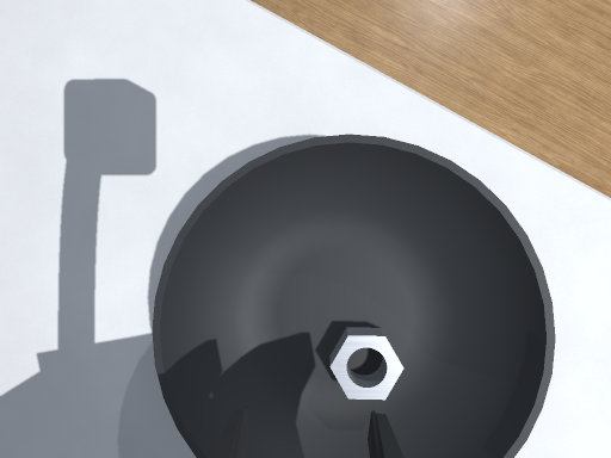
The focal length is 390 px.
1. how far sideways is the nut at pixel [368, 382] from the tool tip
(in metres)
0.024 m right
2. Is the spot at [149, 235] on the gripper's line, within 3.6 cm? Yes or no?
no
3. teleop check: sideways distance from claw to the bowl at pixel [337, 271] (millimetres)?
11 mm right
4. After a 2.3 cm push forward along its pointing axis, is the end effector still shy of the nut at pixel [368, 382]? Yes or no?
yes
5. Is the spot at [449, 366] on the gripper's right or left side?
right
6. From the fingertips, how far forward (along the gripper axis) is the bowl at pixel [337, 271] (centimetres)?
6.3 cm
